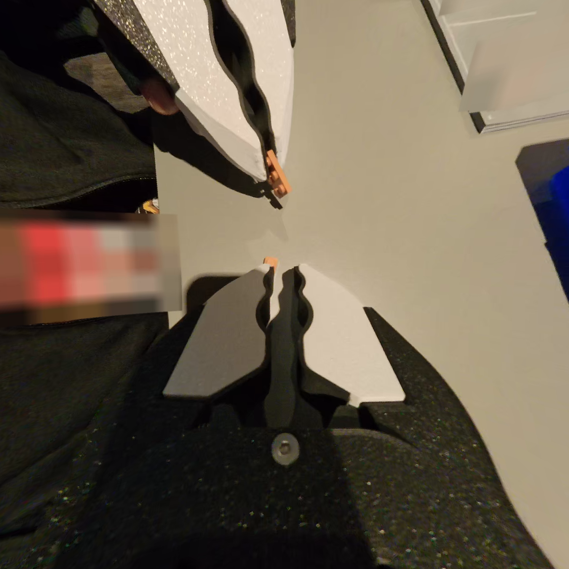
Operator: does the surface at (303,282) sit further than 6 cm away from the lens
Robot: Yes.
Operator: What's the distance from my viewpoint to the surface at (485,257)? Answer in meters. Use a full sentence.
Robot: The range from the camera to the surface at (485,257) is 0.166 m.
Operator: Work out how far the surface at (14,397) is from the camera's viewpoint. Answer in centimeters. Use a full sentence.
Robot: Measured from the camera, the surface at (14,397) is 13.9 cm away.
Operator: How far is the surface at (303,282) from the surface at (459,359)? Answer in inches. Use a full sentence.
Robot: The actual distance between the surface at (303,282) and the surface at (459,359) is close to 4.8 in.
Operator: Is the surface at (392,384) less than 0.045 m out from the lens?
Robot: No.
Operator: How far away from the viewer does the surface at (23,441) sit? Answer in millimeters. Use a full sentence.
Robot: Relative to the camera, the surface at (23,441) sits at a depth of 143 mm.
